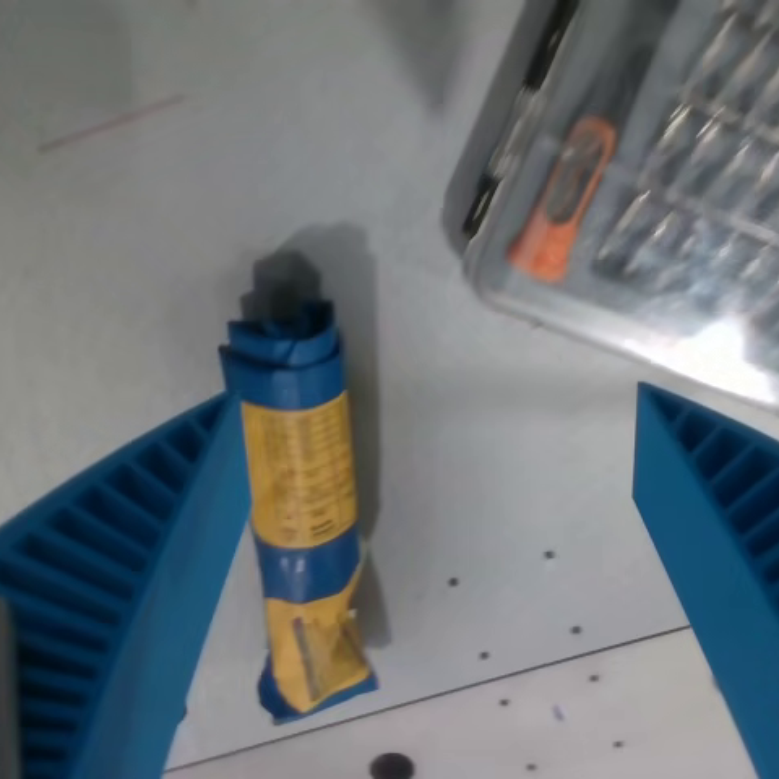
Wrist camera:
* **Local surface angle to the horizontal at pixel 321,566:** 23°
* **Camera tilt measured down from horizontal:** 64°
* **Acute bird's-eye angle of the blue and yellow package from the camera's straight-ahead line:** 7°
